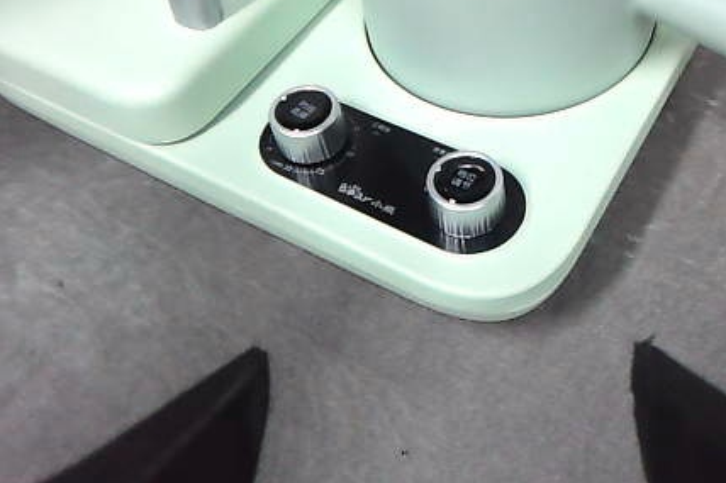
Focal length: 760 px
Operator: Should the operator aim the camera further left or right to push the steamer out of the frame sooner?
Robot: left
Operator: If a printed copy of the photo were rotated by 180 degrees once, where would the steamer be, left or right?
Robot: left
